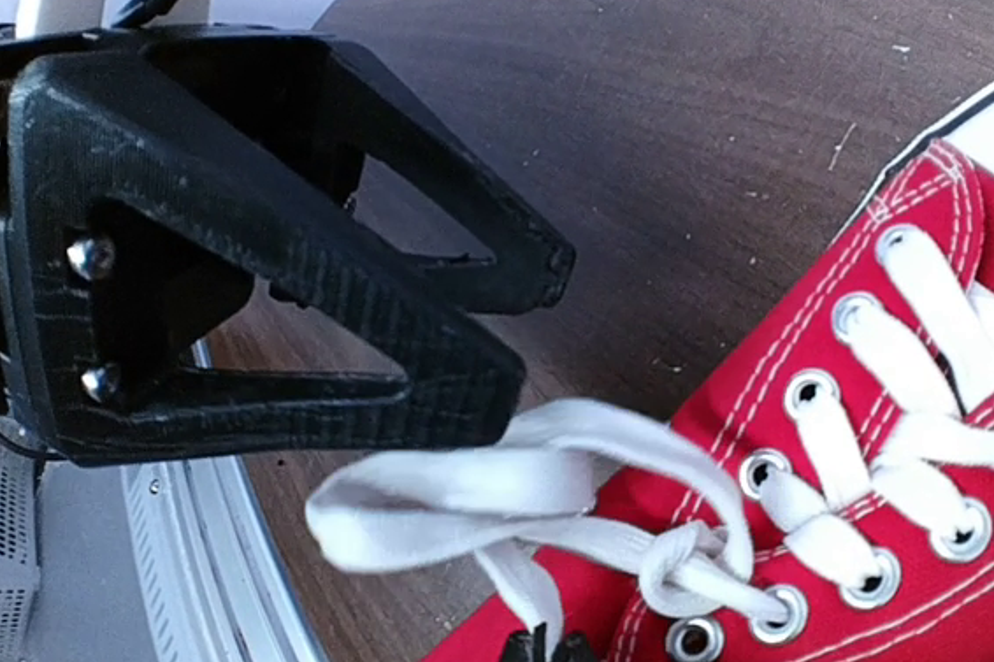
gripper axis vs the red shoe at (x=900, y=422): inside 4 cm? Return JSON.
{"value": false}
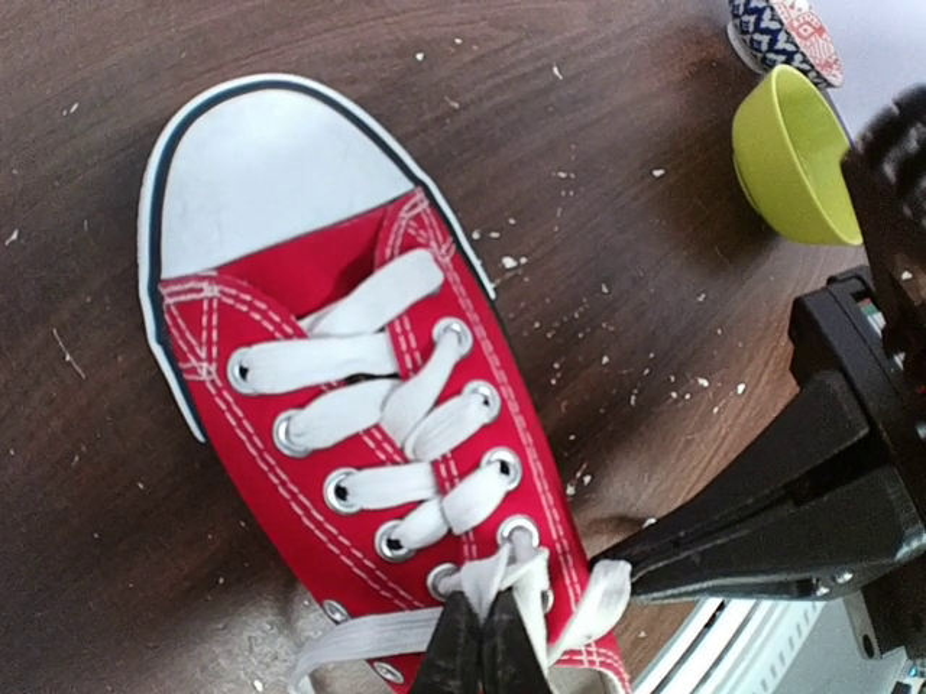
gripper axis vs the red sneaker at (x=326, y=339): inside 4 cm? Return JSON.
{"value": false}
